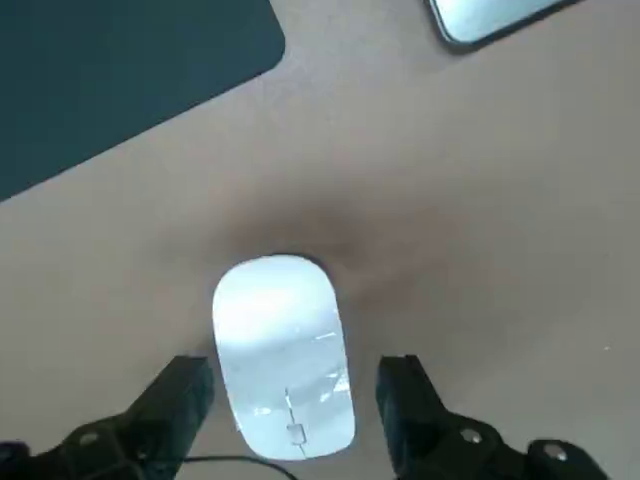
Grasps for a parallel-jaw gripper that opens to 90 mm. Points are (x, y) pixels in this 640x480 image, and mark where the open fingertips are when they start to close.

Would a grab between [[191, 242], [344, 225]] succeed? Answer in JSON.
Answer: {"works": false, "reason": "misses"}

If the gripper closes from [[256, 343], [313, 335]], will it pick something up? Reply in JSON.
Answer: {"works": false, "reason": "too_narrow"}

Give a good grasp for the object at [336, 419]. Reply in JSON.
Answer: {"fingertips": [[209, 363], [368, 345]]}

